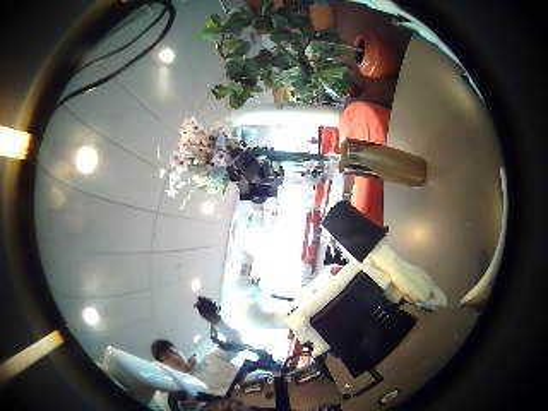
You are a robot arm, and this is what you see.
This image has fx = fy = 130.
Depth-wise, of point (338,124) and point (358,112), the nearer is point (358,112).
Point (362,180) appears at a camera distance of 0.87 m.
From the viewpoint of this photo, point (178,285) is 1.81 m away.
